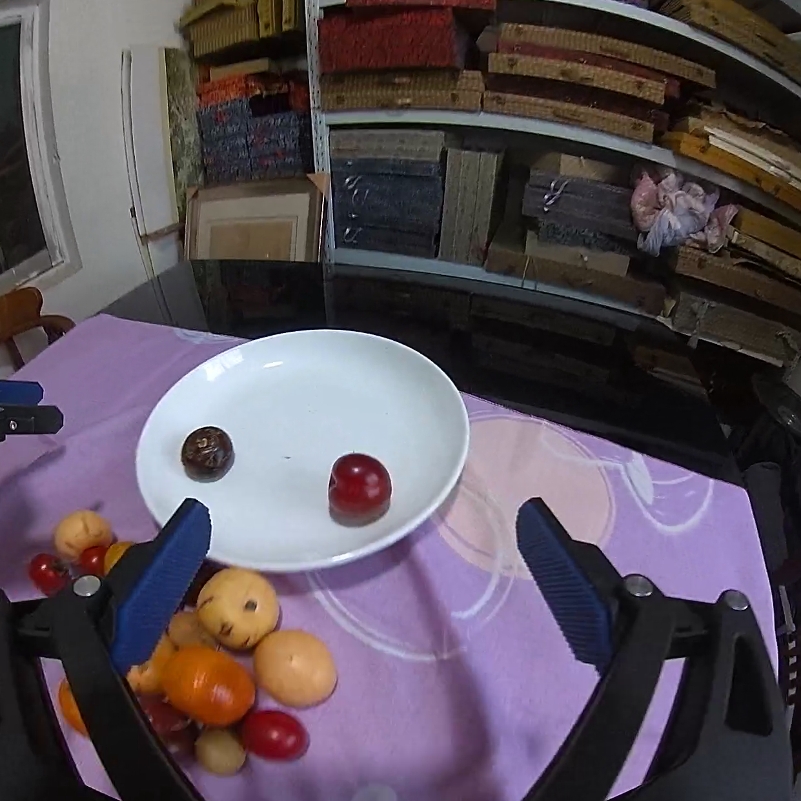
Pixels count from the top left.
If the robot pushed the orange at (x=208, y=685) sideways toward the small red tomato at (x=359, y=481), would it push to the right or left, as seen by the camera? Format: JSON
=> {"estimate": "right"}
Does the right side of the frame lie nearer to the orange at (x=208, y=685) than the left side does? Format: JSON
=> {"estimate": "no"}
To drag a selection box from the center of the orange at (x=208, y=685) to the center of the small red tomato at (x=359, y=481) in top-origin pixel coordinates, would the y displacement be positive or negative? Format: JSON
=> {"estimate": "negative"}
